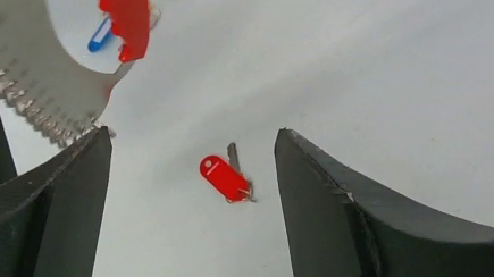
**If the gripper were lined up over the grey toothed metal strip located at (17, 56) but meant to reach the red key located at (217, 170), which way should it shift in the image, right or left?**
Right

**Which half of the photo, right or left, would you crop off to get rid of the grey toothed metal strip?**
Left

